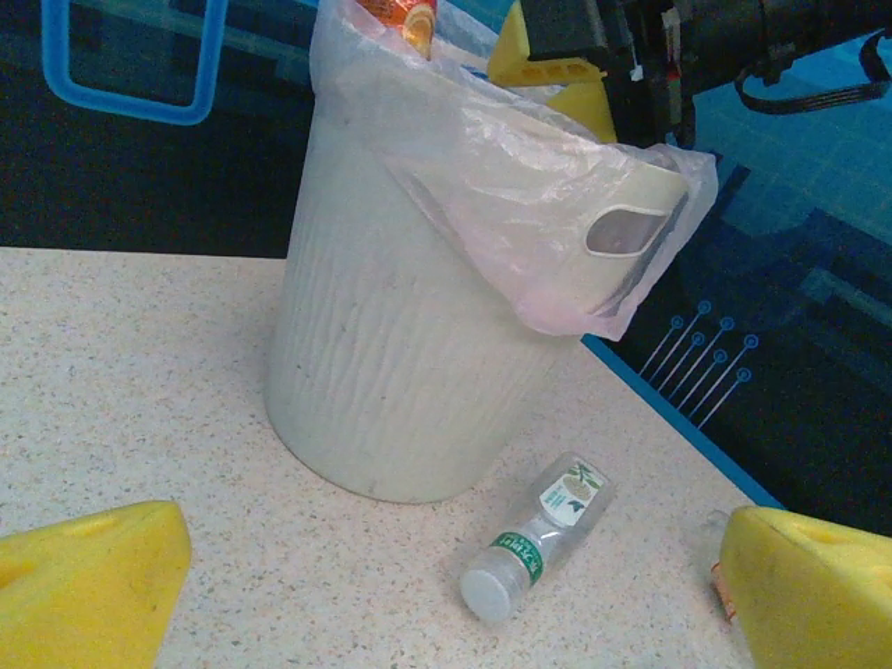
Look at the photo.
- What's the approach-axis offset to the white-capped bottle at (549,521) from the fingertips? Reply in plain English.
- Looks like 220 millimeters.
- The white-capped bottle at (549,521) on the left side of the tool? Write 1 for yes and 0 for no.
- 0
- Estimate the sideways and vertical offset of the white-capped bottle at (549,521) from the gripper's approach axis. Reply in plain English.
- Move 70 millimeters right and 225 millimeters down.
